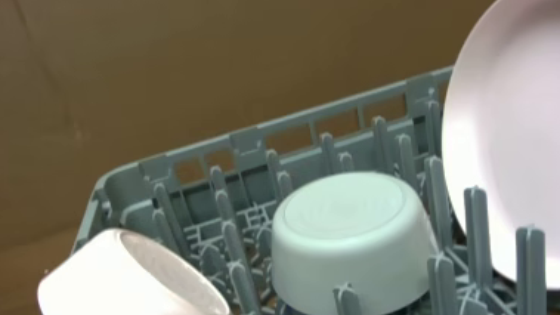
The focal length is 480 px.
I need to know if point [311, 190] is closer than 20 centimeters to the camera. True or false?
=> False
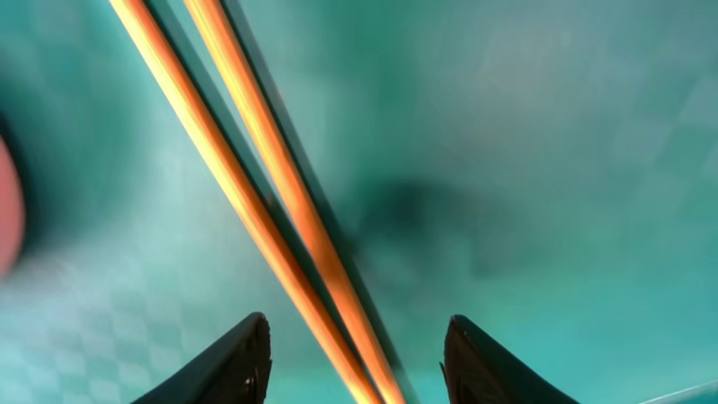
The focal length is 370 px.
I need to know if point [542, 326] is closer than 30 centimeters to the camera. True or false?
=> True
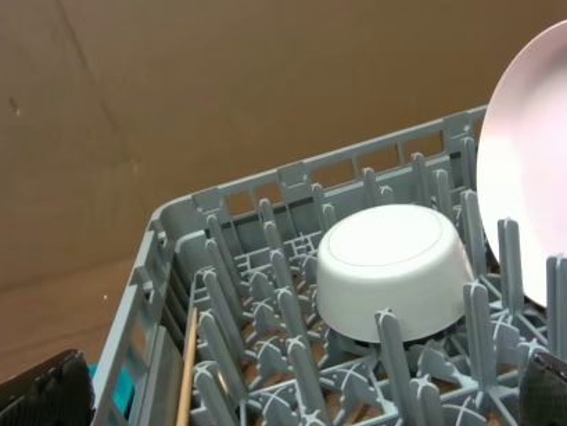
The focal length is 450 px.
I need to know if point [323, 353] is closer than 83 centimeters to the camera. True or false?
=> True
